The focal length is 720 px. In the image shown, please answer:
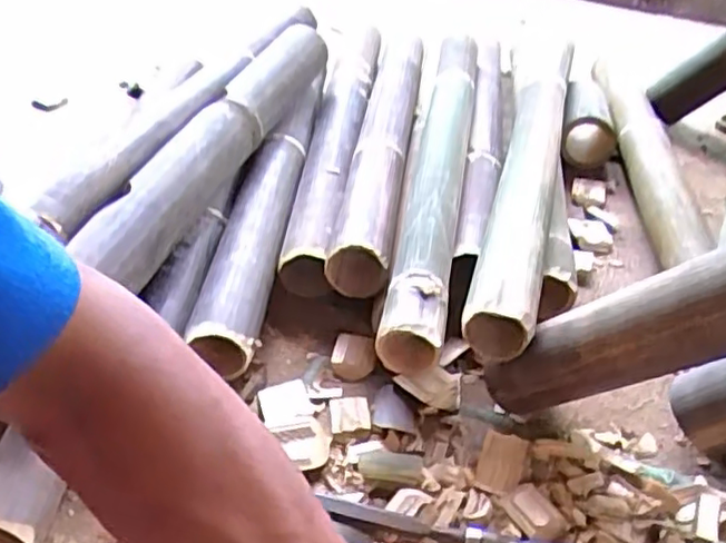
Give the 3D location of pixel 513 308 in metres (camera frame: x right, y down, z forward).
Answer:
(0.120, 0.030, 0.568)

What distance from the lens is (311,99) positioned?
951 millimetres

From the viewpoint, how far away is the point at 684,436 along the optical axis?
621 mm

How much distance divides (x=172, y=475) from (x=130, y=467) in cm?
1.7

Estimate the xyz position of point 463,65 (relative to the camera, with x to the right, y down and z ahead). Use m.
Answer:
(0.133, -0.273, 0.946)

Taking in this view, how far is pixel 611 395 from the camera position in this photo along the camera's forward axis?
64.5 centimetres

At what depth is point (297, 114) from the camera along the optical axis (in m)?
0.938

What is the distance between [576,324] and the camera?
22.21 inches

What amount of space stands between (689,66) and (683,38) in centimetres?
5.3

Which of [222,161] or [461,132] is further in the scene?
[461,132]

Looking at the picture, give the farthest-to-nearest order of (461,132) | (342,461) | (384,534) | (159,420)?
(461,132) > (342,461) > (384,534) > (159,420)

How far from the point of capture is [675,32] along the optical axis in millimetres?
1000

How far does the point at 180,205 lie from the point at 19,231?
1.367 feet

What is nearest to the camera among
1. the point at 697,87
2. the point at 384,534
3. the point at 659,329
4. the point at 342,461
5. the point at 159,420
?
the point at 159,420

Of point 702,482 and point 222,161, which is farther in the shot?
point 222,161

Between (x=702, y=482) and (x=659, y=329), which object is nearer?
(x=659, y=329)

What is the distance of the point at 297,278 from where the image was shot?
73.0 cm

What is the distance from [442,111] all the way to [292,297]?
0.993 ft

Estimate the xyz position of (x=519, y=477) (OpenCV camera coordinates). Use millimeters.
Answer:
(129, 170, 590)

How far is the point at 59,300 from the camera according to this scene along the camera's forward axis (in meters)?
0.257

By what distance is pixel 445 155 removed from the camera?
783mm

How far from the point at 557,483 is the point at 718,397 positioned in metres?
0.146

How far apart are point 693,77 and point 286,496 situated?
2.861 ft
